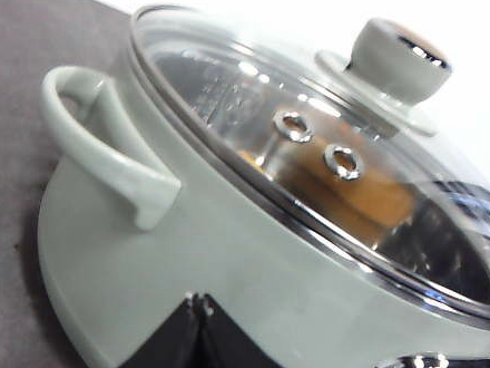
> The knob at [392, 58]: how wide? Answer in inches. A rough figure will do.
1 inch
> What's the span of the knob at [392, 58] along its longest direction? Answer in inches. A rough figure will do.
2 inches
